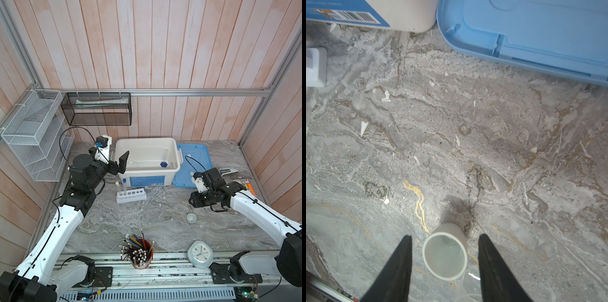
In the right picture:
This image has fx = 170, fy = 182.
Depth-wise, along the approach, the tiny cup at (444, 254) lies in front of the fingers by 2.1 inches.
